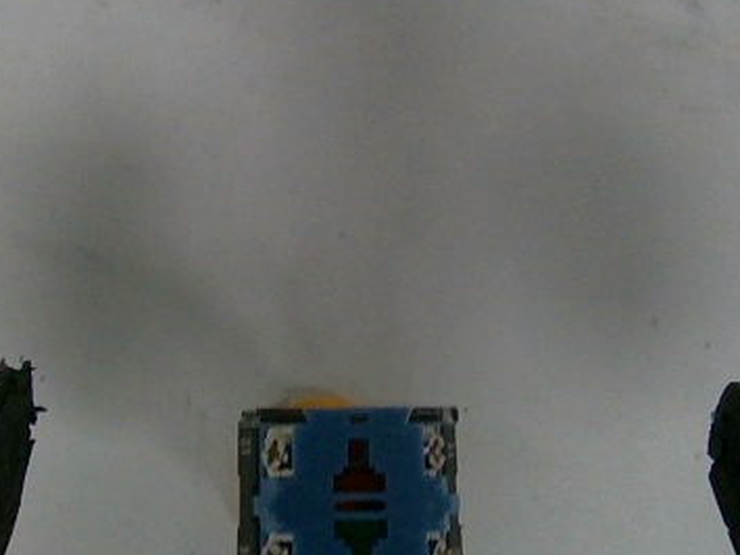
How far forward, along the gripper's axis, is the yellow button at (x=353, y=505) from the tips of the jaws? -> 0.008 metres
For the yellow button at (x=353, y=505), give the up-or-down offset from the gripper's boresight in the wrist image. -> Down: 0.034 metres
